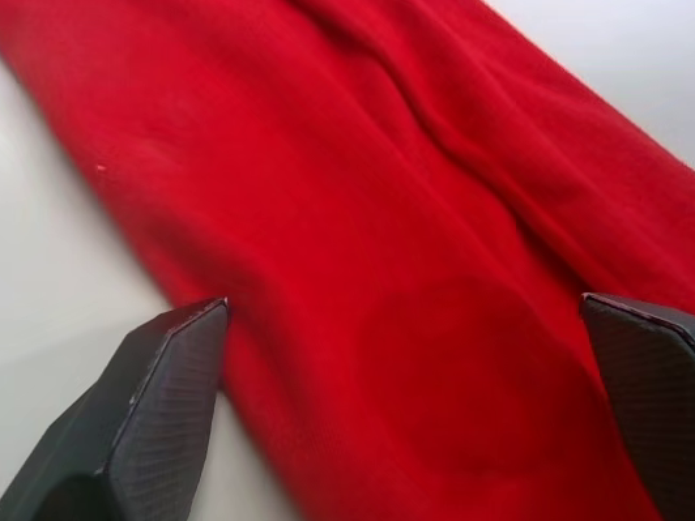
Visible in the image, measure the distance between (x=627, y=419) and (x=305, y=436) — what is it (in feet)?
0.170

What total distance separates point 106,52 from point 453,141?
8.6 centimetres

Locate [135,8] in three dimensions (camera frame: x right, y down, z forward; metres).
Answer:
(-0.054, -0.064, 0.130)

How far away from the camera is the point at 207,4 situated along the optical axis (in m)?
0.134

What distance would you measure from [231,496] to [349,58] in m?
0.112

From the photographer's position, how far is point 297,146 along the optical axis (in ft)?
0.394

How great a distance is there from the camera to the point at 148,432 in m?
0.064

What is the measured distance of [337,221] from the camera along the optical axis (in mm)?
111

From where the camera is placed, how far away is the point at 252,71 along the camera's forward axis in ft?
0.421

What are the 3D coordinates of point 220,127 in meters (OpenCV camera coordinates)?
(-0.029, -0.031, 0.119)

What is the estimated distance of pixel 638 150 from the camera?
0.135 metres

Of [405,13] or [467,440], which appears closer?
[467,440]

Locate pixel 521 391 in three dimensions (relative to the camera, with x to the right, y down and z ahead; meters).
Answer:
(0.032, 0.024, 0.095)

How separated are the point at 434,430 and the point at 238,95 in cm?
8.9

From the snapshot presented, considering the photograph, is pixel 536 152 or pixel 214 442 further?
pixel 536 152

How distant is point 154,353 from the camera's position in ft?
0.229

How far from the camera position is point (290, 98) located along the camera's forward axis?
4.96 inches

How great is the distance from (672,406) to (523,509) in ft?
0.094

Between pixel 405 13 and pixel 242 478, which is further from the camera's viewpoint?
pixel 405 13

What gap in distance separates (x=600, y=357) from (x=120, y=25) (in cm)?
13.0

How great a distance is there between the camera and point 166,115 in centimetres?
11.7
